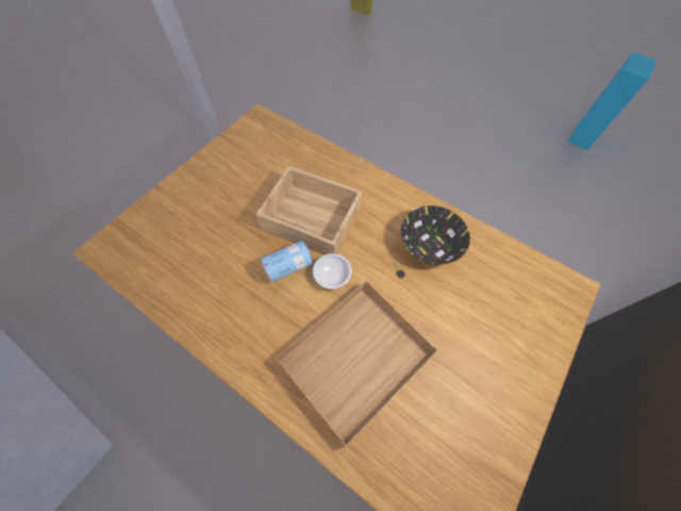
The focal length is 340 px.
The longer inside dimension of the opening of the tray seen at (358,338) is 0.28 m.
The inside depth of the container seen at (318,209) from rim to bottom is 0.07 m.
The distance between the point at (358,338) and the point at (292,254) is 0.26 m.
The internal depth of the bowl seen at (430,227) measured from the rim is 0.06 m.
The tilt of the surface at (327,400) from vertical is 90°.
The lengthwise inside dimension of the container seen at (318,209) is 0.21 m.
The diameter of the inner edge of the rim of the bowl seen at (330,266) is 0.09 m.
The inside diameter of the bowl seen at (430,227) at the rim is 0.18 m.
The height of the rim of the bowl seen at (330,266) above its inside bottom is 0.03 m.
